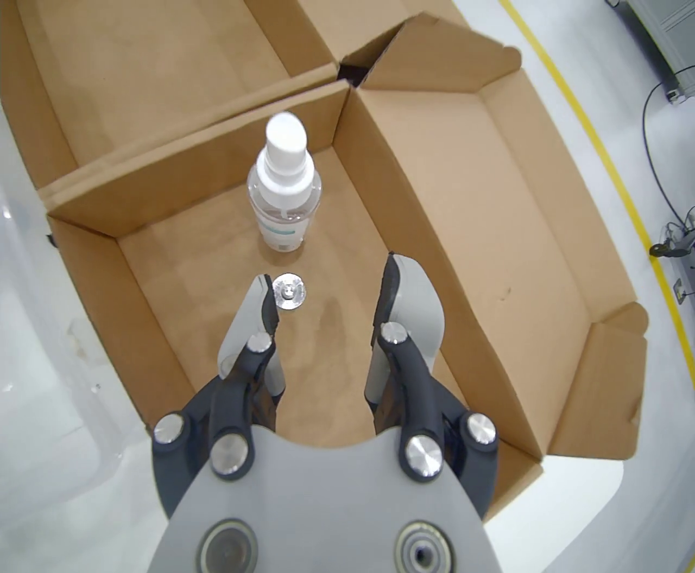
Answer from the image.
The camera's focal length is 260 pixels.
<question>How far away from the viewer does point (229, 163) sit?</question>
<answer>Roughly 19.4 cm.</answer>
<question>What distance is point (132, 267) from the camera at?</question>
<answer>Roughly 20.5 cm.</answer>
<question>What's the camera's distance to point (119, 11)?</question>
<answer>Roughly 21.8 cm.</answer>
<question>What depth does the camera see point (121, 270) at?</question>
<answer>Roughly 19.2 cm.</answer>
<question>So how far away from us is point (396, 83) in this picture?</question>
<answer>Roughly 19.9 cm.</answer>
